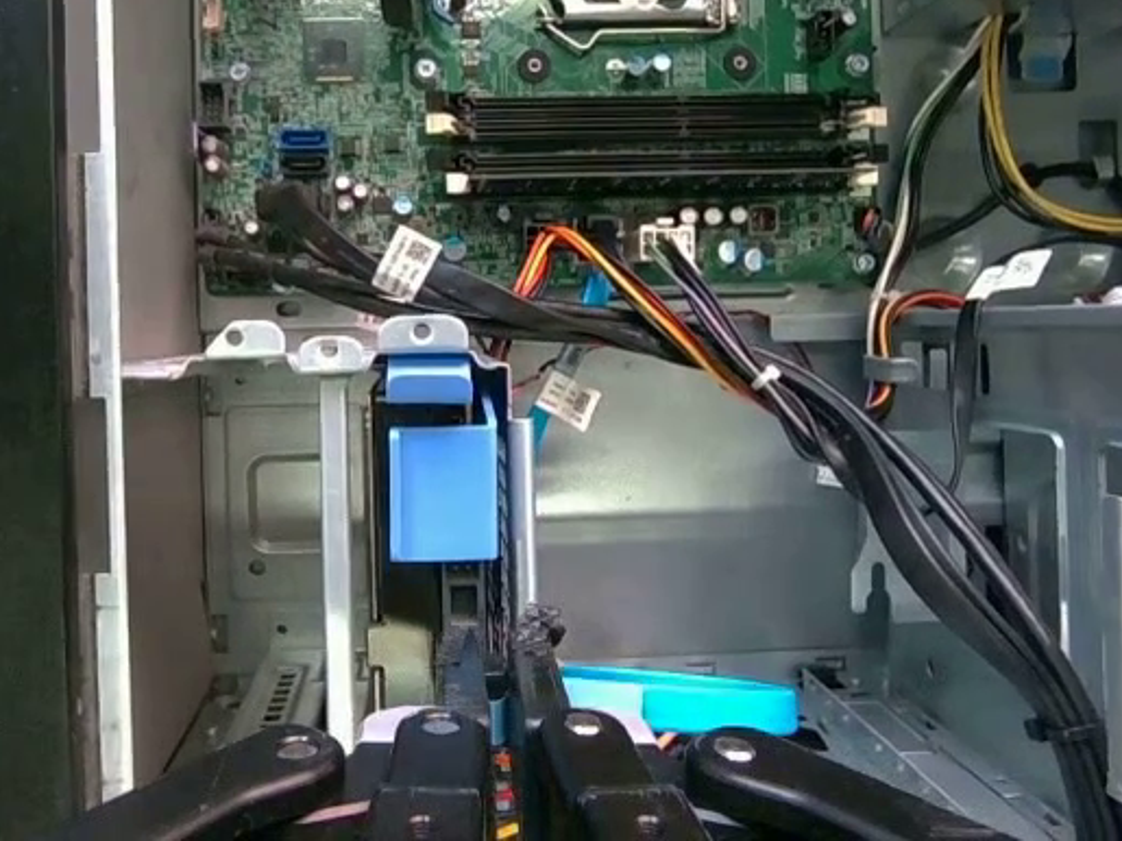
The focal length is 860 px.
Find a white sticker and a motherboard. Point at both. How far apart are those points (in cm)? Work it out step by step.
White sticker: pixel (410, 253), depth ≈ 23.5 cm
Motherboard: pixel (497, 18), depth ≈ 30.9 cm
Gap across the image ≈ 9.5 cm
Depth gap = 30.9 - 23.5 = 7.4 cm
Total distance = √(gap across the image² + depth gap²) = √(9.5² + 7.4²) = 12.0 cm
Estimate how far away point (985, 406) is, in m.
0.258
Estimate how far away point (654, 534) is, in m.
0.328
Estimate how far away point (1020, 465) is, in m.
0.306
